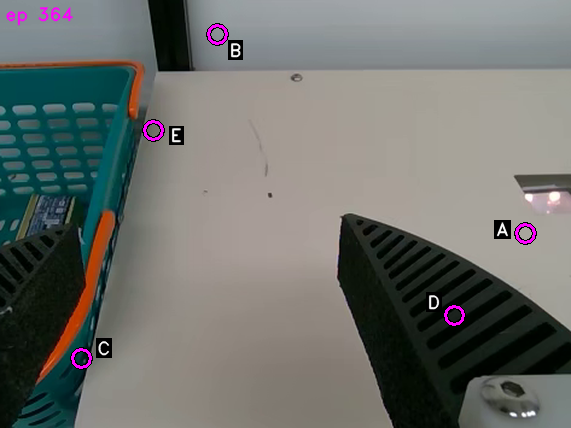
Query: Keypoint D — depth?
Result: Depth: 9.2 cm.
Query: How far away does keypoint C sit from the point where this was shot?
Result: 28.9 cm or so.
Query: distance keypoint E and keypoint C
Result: Roughly 26.0 cm.
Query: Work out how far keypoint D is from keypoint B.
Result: Around 55.3 cm.
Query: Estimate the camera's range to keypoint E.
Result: Maybe 47.7 cm.
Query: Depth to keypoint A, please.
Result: That's 41.0 cm.
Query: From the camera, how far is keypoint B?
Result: 57.7 cm from the camera.
